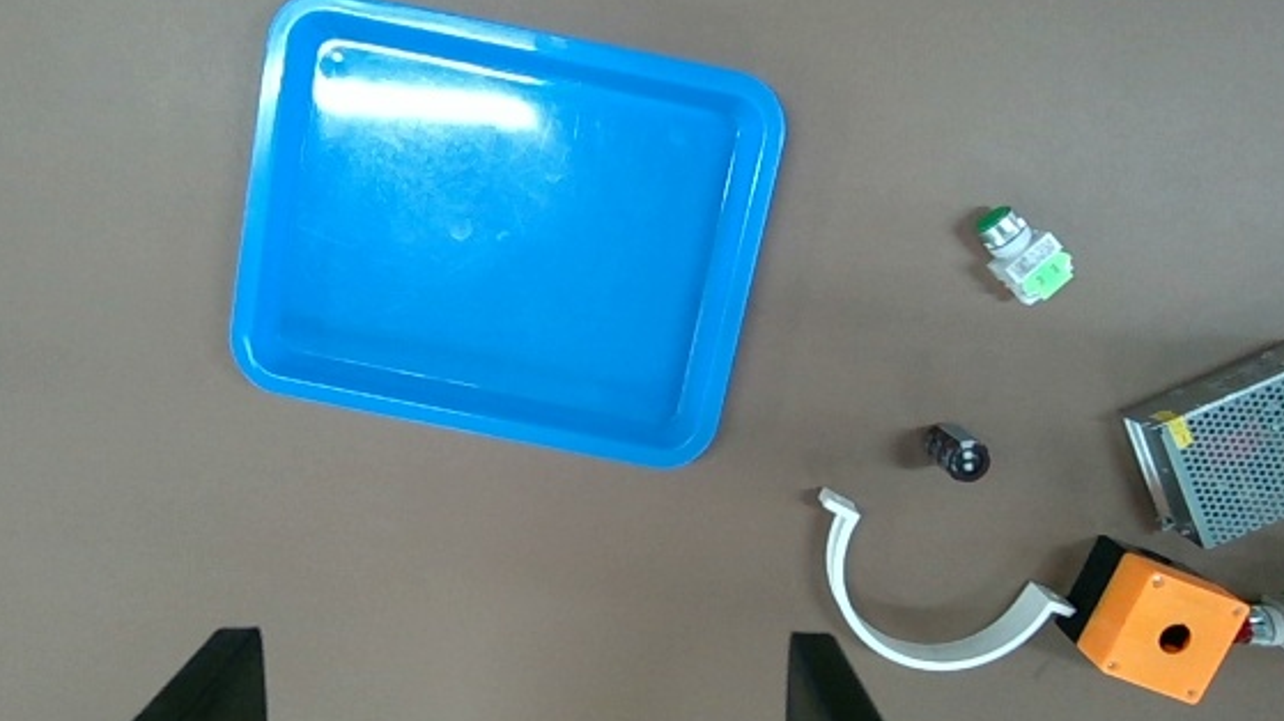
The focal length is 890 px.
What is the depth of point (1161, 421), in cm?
59.1
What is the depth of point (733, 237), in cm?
58.8
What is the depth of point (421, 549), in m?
0.65
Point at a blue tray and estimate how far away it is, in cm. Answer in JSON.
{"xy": [506, 221], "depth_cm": 60.4}
